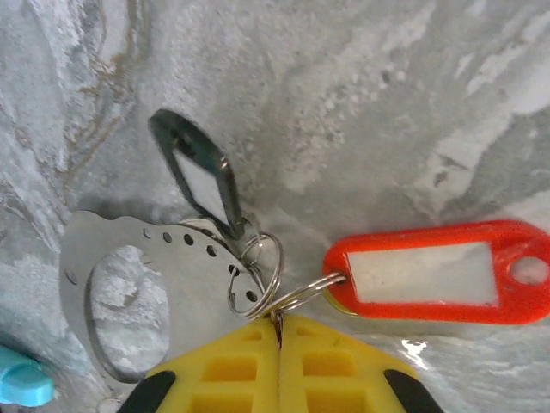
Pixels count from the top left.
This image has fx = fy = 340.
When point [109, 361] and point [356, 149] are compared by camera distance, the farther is point [109, 361].
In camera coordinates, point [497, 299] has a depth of 6.9cm.
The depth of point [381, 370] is 6.3cm.
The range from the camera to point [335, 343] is 7.4cm.
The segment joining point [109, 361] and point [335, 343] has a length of 17.4cm.
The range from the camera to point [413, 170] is 7.0cm.
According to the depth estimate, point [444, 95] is 6.2cm from the camera.
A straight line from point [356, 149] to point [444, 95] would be 2.0cm long.
